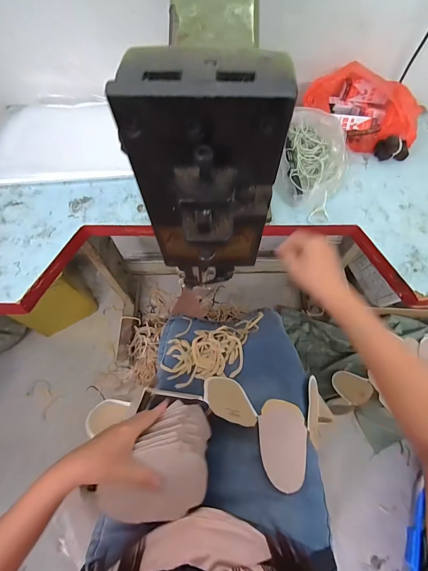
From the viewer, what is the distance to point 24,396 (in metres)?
1.072

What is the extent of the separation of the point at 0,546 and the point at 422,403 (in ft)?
1.561

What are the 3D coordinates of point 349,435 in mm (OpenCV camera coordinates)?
(486, 532, 1008)

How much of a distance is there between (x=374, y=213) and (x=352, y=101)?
0.296 meters

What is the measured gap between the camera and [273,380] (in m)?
0.557

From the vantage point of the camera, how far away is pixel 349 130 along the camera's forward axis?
55.6 cm

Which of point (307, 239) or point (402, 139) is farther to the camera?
point (402, 139)

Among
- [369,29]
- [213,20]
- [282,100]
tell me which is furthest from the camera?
[369,29]

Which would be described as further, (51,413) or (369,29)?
(51,413)

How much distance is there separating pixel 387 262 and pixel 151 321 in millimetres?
927

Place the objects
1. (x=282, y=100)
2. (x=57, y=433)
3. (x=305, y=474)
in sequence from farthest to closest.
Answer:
(x=57, y=433)
(x=305, y=474)
(x=282, y=100)

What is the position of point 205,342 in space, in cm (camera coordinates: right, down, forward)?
(-1.7, 12.6, 63.1)

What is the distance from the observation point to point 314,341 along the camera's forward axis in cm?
107.0

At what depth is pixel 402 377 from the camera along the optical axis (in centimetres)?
33.2

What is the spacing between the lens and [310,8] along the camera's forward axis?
503 millimetres

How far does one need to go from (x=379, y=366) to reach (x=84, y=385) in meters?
1.058

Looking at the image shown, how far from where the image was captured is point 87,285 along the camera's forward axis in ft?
4.007

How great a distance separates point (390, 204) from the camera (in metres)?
0.525

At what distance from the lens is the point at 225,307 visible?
121.7cm

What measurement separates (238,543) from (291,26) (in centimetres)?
84.9

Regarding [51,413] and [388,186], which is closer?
[388,186]

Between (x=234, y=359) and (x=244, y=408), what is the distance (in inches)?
4.33

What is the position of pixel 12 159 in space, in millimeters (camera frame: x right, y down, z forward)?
(-397, -250, 552)
